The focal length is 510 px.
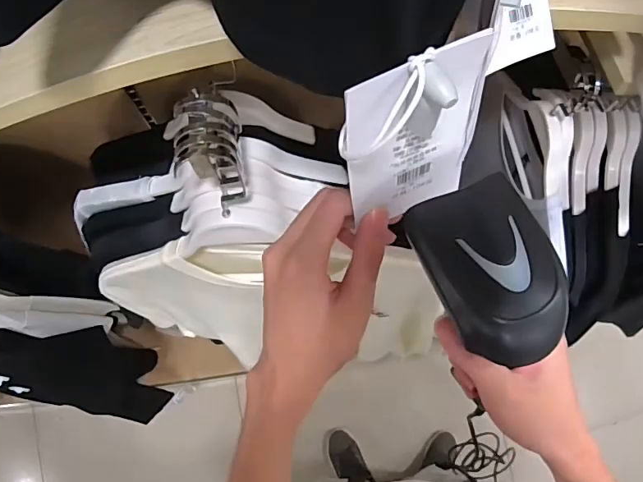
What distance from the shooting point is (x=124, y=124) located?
0.83 meters

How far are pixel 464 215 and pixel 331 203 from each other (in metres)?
0.07

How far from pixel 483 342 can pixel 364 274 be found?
84mm

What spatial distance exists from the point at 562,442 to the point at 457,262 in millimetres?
144

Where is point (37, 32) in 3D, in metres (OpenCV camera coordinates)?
(-0.222, -0.162, 0.319)

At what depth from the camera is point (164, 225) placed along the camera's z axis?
538 millimetres

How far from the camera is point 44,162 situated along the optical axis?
1.60 m

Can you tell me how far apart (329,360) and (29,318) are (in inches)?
23.39

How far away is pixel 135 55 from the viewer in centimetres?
30.6

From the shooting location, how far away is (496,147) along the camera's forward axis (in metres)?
0.77

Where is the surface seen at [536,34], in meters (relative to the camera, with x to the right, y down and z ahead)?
(0.144, -0.148, 0.308)

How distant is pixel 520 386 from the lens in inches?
10.49

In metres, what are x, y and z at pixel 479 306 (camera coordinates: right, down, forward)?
(0.080, 0.033, 0.245)

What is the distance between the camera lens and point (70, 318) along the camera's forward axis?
78.1 centimetres

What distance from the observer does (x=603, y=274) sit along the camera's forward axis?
63.3 centimetres

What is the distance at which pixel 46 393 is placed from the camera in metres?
0.75
